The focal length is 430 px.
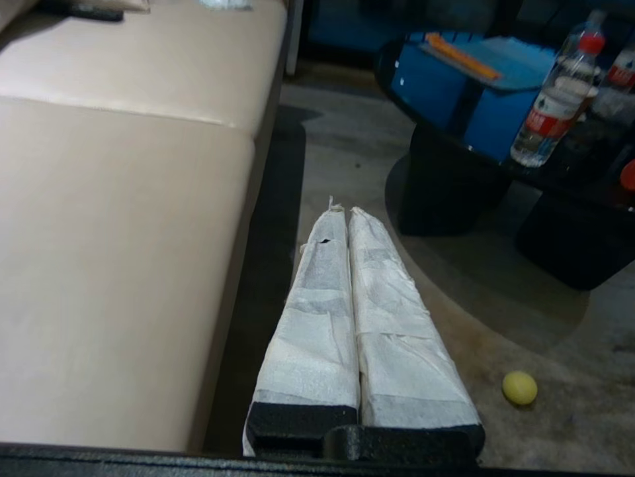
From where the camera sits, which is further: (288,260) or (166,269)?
(288,260)

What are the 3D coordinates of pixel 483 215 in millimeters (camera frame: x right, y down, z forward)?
(526, -70, 1389)

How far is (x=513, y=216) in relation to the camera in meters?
1.405

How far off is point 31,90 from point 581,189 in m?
0.942

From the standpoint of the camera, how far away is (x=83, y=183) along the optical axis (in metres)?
0.532

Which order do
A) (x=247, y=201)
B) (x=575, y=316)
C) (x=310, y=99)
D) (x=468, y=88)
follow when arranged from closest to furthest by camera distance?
(x=247, y=201), (x=468, y=88), (x=575, y=316), (x=310, y=99)

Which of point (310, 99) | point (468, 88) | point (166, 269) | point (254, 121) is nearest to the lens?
point (166, 269)

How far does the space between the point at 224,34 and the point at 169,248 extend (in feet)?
2.409

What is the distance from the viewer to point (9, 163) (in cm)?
53.6

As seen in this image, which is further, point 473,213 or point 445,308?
point 473,213

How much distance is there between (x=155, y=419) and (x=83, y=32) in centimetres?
89.4

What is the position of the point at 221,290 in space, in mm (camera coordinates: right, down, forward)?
(-106, 58, 469)

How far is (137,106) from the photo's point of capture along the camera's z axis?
72.5 centimetres

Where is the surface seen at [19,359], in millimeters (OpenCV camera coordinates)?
(-251, 102, 350)

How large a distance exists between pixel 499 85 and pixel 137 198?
0.916 metres

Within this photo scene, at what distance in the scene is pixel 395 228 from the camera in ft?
4.178

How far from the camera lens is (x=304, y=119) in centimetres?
170.0

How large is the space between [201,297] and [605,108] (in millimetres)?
1034

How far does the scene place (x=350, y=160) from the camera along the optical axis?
4.999 ft

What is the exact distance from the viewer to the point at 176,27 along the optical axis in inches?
39.62

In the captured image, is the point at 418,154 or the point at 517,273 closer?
the point at 418,154

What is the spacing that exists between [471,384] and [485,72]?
760mm

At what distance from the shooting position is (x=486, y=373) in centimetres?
94.9
